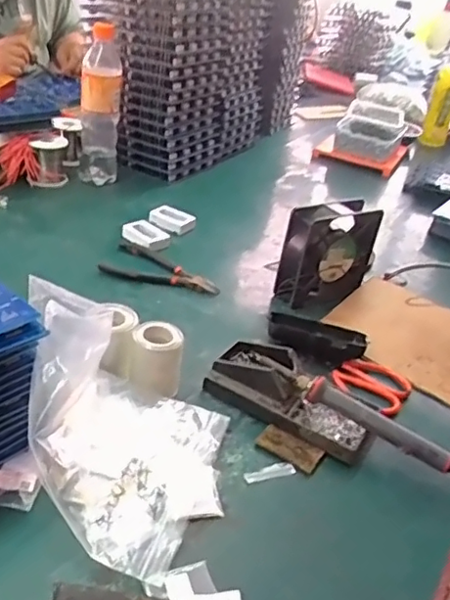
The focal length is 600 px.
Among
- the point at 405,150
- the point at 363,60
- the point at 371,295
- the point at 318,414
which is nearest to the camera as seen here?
the point at 318,414

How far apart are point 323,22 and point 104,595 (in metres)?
2.068

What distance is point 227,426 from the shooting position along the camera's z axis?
0.541m

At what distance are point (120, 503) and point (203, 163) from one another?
0.797 metres

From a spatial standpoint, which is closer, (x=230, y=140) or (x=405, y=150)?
(x=230, y=140)

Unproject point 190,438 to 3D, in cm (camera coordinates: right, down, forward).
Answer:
(-3.0, 12.0, 50.9)

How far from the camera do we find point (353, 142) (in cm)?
127.7

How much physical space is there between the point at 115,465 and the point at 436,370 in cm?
37.4

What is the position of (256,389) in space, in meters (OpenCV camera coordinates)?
(0.030, 0.086, 0.572)

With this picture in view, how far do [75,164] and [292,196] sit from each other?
47.1 centimetres

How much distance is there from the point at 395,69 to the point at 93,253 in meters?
1.691

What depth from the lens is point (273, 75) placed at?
1.292 meters

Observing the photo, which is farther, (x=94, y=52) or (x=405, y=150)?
(x=405, y=150)

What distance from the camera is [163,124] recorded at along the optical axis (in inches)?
39.45

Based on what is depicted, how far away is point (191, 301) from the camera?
719mm

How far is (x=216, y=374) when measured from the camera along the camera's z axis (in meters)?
0.586

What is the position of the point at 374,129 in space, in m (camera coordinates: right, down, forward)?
(0.301, -0.344, 1.244)

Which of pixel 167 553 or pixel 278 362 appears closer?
pixel 167 553

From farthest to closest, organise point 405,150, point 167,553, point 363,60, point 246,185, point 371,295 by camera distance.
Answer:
point 363,60, point 405,150, point 246,185, point 371,295, point 167,553

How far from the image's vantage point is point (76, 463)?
18.35 inches

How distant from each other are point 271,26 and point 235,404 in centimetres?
99.0

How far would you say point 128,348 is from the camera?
547 millimetres

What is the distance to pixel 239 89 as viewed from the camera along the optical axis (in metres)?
1.184
